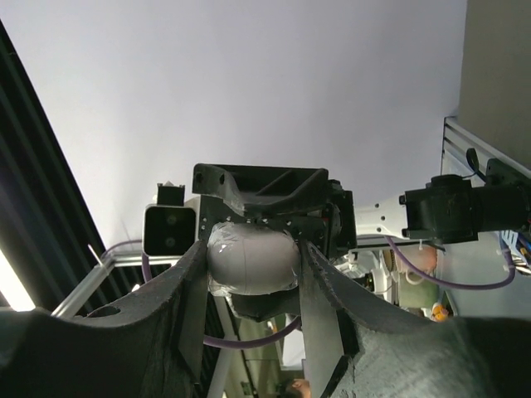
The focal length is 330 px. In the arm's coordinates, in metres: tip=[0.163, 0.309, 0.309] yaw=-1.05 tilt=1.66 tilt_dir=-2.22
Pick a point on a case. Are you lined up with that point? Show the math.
Case: pixel (251, 261)
Going straight down, the gripper lands: right of the picture
Gap right in the picture ≈ -0.014 m
Gap up in the picture ≈ 0.008 m
Picture right, in the arm's axes = (cos(yaw), sin(yaw)) = (cos(-1.05), sin(-1.05)) = (0.498, -0.867)
Picture up, in the arm's axes = (-sin(yaw), cos(yaw)) = (0.867, 0.498)
Move = gap right × picture right + gap up × picture up = -0.014 × (0.498, -0.867) + 0.008 × (0.867, 0.498) = (0.000, 0.016) m
Goal = tip + move = (0.163, 0.309) + (0.000, 0.016) = (0.163, 0.325) m
Length of the move = √(0.000² + 0.016²) = 0.016 m
Lined up (within 0.02 m)? 0.016 < 0.02, so yes
